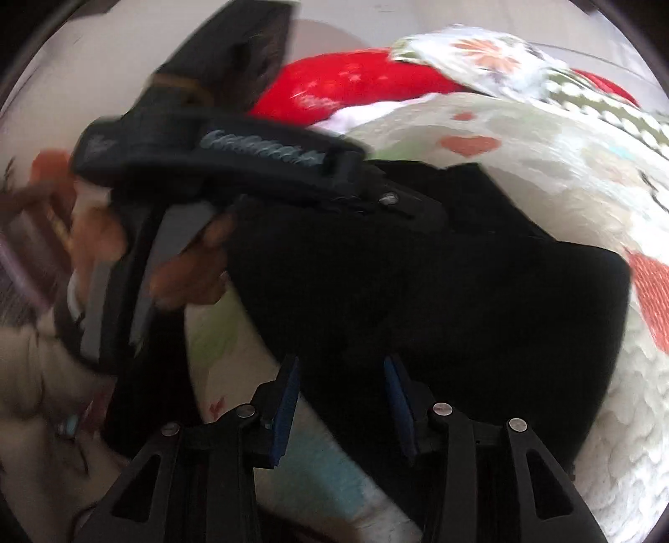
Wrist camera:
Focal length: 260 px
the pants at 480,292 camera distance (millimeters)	131
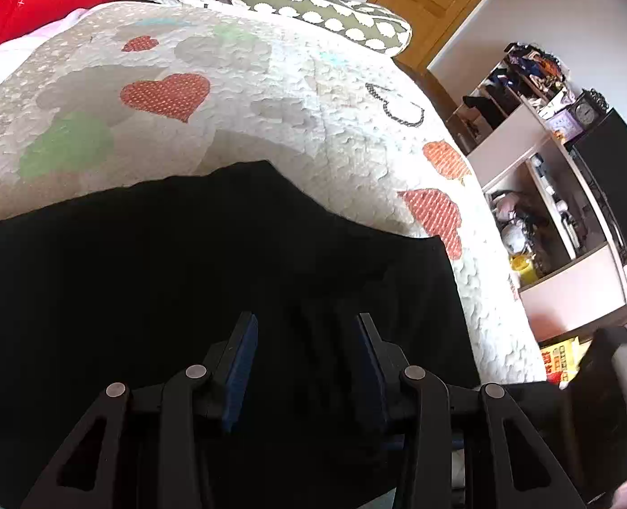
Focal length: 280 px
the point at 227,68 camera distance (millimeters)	259
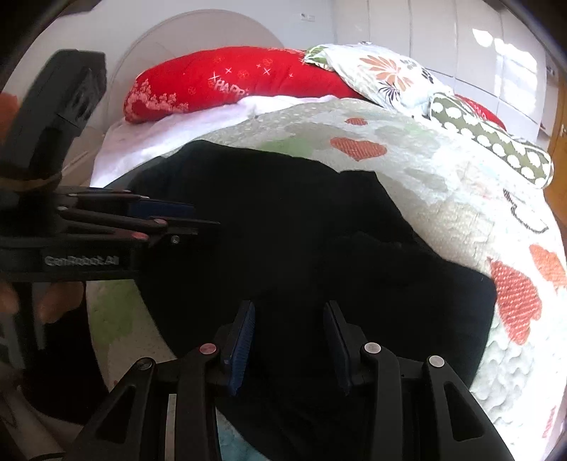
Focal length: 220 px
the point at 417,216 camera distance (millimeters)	195
